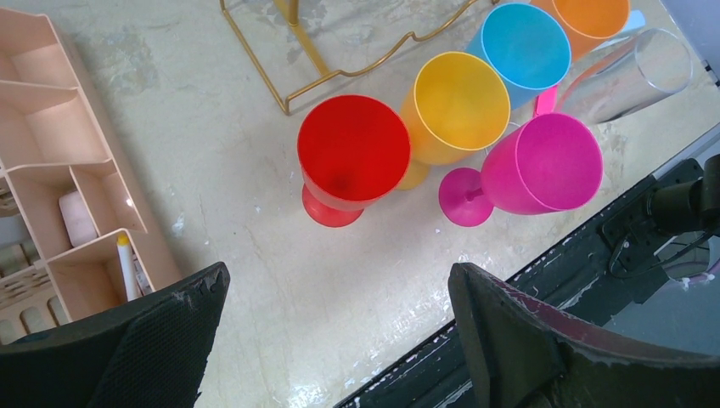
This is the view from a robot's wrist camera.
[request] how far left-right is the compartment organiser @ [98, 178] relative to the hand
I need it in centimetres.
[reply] left by 25.9 centimetres
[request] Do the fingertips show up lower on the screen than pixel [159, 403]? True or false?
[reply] false
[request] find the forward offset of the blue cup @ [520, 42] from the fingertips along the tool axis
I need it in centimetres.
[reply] about 26.9 centimetres
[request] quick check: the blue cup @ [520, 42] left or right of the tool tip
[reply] right
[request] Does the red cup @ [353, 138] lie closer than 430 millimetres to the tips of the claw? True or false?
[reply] true
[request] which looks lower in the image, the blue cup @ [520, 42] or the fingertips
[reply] the fingertips
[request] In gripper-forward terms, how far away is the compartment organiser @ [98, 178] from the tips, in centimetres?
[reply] about 18.4 centimetres
